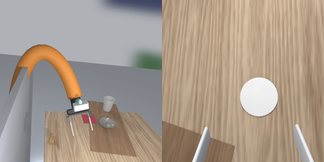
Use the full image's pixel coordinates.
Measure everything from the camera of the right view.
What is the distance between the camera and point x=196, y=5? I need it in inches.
17.6 inches
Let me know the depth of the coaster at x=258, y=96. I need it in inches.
13.2 inches
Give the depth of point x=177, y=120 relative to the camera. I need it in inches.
15.9 inches
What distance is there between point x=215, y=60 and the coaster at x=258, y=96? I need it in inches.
6.3 inches
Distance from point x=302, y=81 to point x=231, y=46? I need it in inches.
8.1 inches
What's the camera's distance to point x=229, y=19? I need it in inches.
15.8 inches
